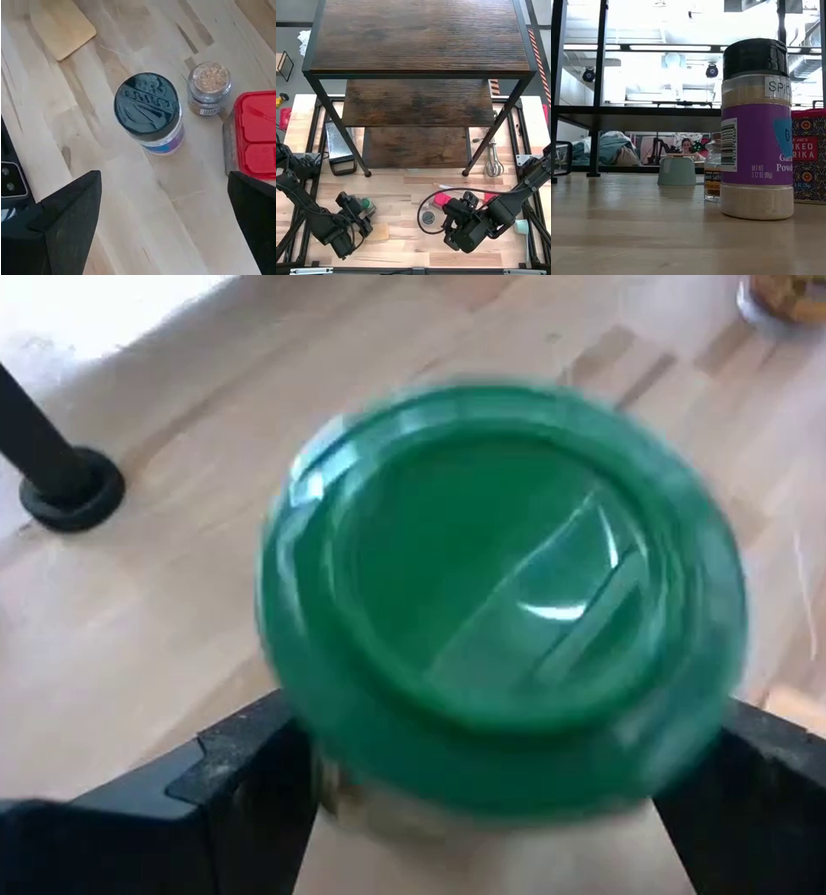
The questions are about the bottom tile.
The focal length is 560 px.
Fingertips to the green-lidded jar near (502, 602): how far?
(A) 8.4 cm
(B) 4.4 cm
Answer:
B
